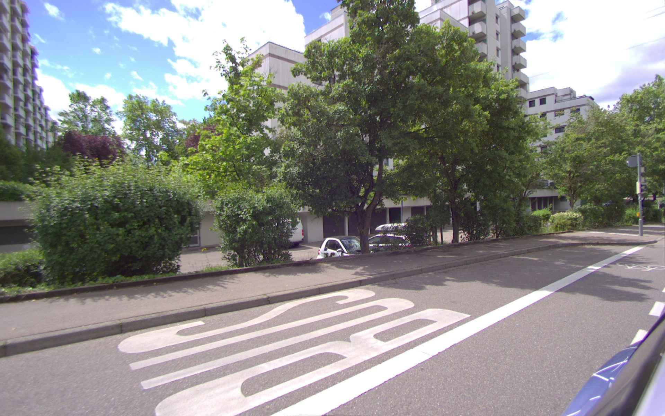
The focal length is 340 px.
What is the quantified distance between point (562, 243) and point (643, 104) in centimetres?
4935

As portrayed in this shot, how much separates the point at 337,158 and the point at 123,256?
5.52 meters

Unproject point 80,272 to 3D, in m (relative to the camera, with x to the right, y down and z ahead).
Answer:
(-4.89, 1.30, 6.78)

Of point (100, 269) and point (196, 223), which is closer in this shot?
point (100, 269)

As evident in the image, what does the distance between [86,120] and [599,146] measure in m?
79.0

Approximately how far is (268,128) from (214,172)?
10.4 ft

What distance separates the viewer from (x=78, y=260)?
584 cm

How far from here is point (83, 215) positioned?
18.8 feet

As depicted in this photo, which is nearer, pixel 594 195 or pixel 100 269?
pixel 100 269

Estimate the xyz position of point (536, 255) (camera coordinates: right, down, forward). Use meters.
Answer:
(6.37, 1.52, 10.51)

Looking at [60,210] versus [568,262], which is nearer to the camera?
[60,210]

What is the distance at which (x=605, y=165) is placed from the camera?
2107 centimetres

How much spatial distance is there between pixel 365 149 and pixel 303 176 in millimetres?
1850

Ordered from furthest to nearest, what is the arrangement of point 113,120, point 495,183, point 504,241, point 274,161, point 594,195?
1. point 113,120
2. point 594,195
3. point 495,183
4. point 504,241
5. point 274,161

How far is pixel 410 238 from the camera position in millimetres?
12883

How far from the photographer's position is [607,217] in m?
23.7

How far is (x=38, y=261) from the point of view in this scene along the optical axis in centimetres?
615

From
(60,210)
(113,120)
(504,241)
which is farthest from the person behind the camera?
(113,120)

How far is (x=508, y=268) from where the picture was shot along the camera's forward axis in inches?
331

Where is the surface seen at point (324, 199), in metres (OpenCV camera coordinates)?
(-0.12, -0.12, 9.82)

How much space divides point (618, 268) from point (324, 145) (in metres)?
7.78

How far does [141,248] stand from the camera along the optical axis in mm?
6226

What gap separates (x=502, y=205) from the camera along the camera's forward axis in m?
15.5
